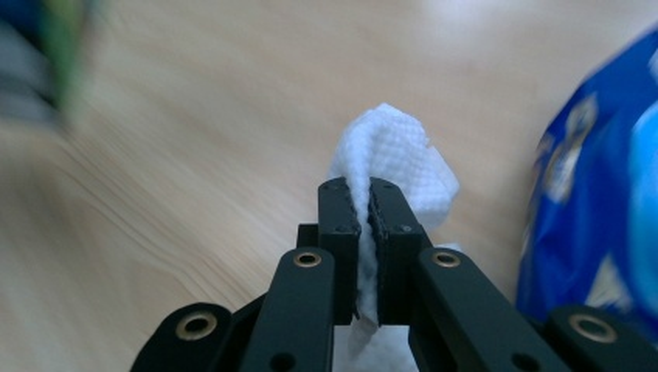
The additional distance from the camera to the spot at (376,72), beyond the spot at (168,273), is 3.0 inches.
Of the pair the spot at (230,157) and the spot at (124,332), the one farther out is the spot at (230,157).
In this image, the depth of the spot at (101,123) is roughly 8.9 inches.
Between the spot at (311,324) and the spot at (439,34), the lens is nearest to the spot at (311,324).
A straight line from the spot at (168,273) to the spot at (101,123) would be 5.4 inches long.
